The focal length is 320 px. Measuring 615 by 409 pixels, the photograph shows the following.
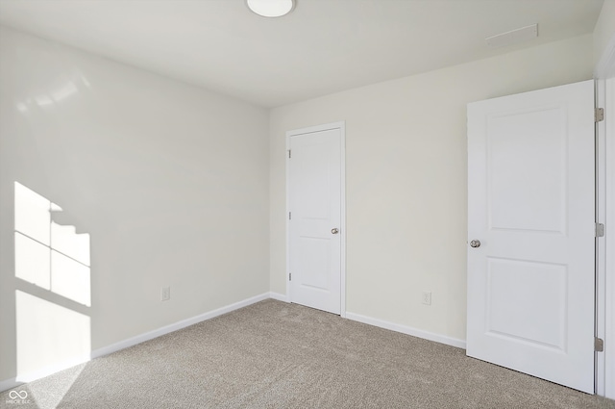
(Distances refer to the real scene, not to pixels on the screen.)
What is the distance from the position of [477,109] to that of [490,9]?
2.44 feet

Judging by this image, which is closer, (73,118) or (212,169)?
(73,118)

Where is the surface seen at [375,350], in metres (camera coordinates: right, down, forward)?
(0.58, 1.24, 2.74)

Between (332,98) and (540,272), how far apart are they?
2.55 metres

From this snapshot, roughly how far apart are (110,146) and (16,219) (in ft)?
2.76

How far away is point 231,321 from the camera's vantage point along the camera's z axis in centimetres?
340

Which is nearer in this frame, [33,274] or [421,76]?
[33,274]

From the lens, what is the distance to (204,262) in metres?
3.46

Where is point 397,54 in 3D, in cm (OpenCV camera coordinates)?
(73, -122, 263)

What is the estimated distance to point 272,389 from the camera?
218cm

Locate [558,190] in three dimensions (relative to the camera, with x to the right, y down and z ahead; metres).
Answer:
(1.74, -0.10, 2.24)

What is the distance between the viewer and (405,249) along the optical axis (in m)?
3.12

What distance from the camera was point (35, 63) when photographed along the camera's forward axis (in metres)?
2.31

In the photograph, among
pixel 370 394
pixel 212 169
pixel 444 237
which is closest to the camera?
pixel 370 394

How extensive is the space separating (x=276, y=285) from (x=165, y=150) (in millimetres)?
2148

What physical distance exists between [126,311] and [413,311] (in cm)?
261

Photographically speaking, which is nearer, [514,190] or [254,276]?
[514,190]

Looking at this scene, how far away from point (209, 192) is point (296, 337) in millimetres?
1741

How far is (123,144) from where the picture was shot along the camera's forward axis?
2.79 m

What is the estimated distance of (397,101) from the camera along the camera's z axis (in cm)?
317

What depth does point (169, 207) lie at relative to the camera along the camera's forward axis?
3137 millimetres

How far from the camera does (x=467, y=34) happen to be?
7.55 feet

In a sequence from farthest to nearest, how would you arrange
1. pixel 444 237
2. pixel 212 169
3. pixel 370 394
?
pixel 212 169, pixel 444 237, pixel 370 394
